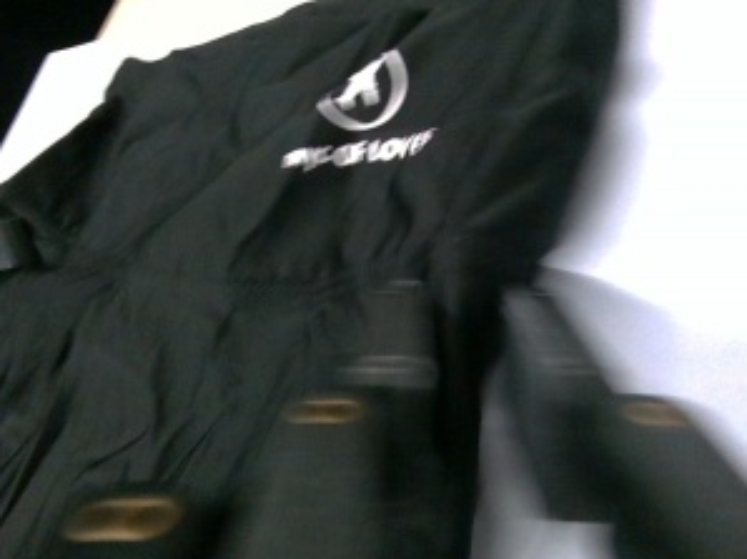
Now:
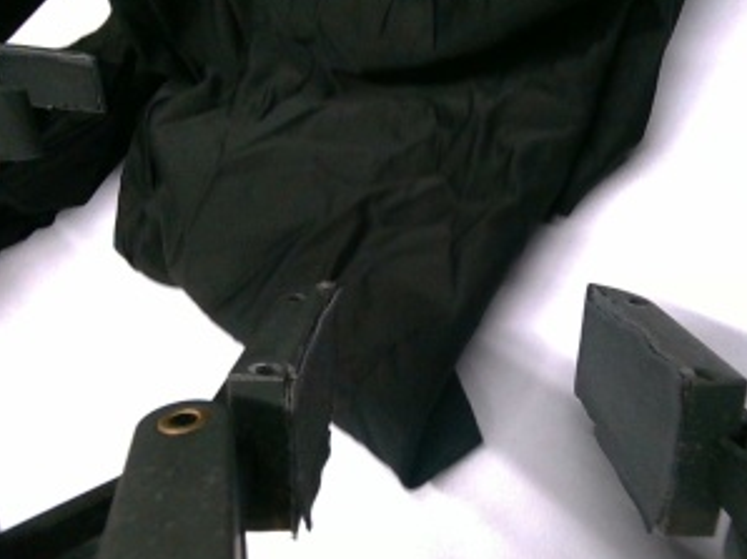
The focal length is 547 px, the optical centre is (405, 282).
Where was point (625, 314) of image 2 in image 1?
on the gripper
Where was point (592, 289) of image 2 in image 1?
moved
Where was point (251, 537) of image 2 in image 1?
out of view
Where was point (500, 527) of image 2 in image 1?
out of view
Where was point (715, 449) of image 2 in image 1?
on the gripper
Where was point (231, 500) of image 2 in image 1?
on the gripper
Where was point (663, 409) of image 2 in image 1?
on the gripper
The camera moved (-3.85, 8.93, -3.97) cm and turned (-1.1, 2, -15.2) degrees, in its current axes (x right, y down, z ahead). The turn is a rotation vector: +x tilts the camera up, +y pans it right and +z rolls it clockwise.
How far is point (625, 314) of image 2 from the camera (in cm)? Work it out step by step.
Match in image 1: it moves with the camera, so can't triangulate
Depth ≈ 8.2 cm
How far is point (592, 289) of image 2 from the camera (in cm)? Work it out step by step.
Match in image 1: it moved, so can't triangulate
Depth ≈ 9.3 cm
